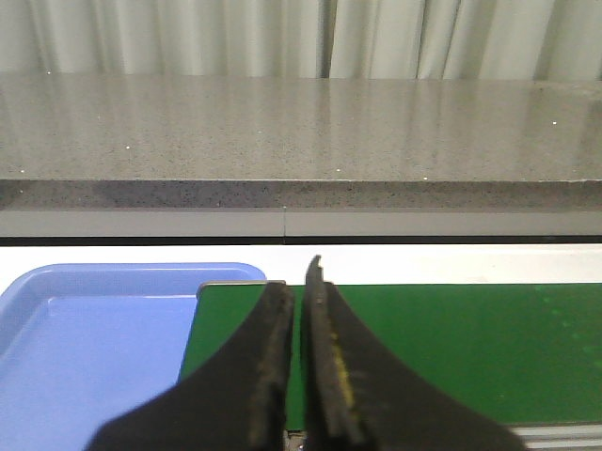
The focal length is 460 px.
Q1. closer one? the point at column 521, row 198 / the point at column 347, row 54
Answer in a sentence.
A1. I'd say the point at column 521, row 198.

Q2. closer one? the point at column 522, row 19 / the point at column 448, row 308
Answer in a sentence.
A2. I'd say the point at column 448, row 308.

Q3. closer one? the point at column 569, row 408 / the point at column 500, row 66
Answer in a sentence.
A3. I'd say the point at column 569, row 408.

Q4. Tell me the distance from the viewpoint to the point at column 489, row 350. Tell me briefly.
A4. Roughly 35.3 centimetres.

